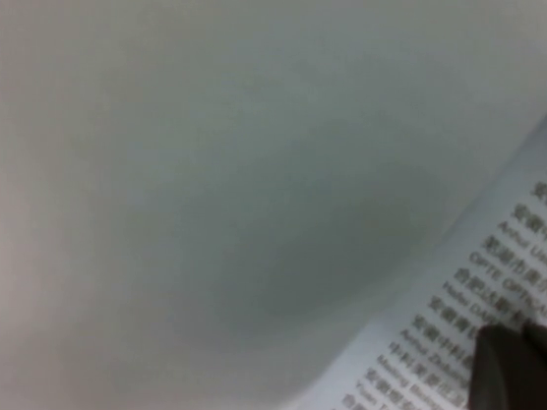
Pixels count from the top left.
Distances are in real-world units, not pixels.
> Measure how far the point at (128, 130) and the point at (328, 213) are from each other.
6.4 centimetres
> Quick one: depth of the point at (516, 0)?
13.1 centimetres
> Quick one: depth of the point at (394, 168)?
14.2 centimetres
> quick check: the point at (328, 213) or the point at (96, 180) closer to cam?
the point at (328, 213)
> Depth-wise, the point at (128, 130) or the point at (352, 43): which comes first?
the point at (352, 43)
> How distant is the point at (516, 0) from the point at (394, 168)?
4.5 centimetres
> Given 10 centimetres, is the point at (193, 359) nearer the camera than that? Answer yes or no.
no
